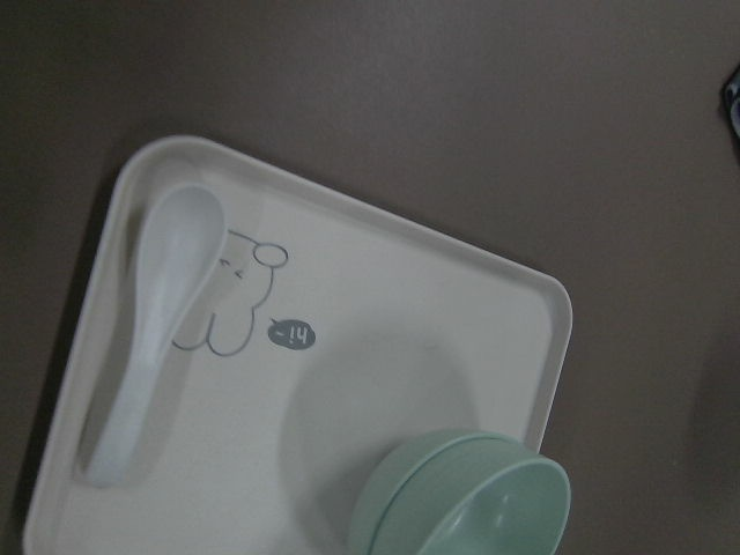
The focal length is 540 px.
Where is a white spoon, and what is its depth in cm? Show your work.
Position in the image: (183, 230)
Endpoints: (93, 483), (200, 186)
Size in pixels = sqrt((200 - 93)^2 + (483 - 186)^2) = 316 px
Actual size: about 14.6 cm
Distance from the camera = focal length * actual size / size in pixels = 540 * 14.6 / 316 = 24.9 cm
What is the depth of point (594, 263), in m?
0.407
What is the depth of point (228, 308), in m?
0.278
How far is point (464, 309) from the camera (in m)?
0.352
